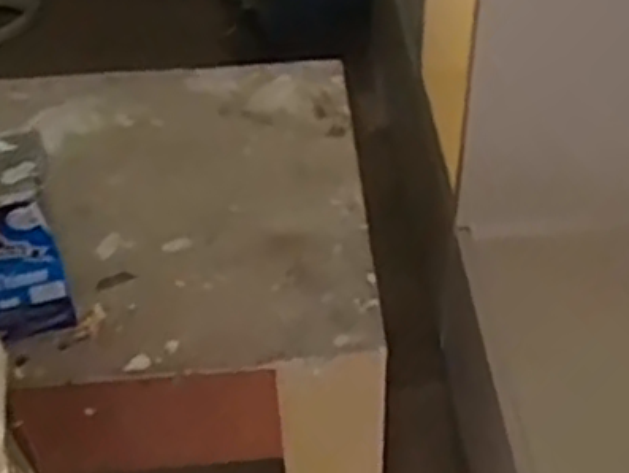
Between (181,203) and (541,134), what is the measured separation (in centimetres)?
59.4

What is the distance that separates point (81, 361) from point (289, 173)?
405mm

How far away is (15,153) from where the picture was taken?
3.603ft

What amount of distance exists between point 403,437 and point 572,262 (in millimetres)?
432

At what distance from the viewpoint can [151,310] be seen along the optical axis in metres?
1.252

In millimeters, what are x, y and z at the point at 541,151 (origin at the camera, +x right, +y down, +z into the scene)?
(370, -138, 1579)

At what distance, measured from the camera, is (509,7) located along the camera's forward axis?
1.433 m

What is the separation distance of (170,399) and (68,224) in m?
0.274

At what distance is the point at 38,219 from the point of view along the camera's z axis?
1.068 metres

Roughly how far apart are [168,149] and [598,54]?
0.620 m

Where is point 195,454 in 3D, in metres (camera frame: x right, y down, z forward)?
(-0.171, 0.314, 1.406)

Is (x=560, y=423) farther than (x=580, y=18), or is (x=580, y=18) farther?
(x=560, y=423)

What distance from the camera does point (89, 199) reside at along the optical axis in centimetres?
132.7

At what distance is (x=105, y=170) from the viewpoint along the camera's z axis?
4.411 feet

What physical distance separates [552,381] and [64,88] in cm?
98.1

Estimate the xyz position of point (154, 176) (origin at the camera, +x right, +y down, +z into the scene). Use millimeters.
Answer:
(-221, -82, 1358)

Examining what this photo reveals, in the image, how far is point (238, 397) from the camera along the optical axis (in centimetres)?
131.6

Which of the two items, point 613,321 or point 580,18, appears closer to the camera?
point 580,18

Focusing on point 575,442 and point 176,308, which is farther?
point 575,442

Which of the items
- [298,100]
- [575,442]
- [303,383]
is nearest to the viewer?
[303,383]

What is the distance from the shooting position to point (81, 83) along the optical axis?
163.6 centimetres

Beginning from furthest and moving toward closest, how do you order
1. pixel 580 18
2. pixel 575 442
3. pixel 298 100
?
1. pixel 575 442
2. pixel 298 100
3. pixel 580 18

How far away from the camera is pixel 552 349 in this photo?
1.711 metres
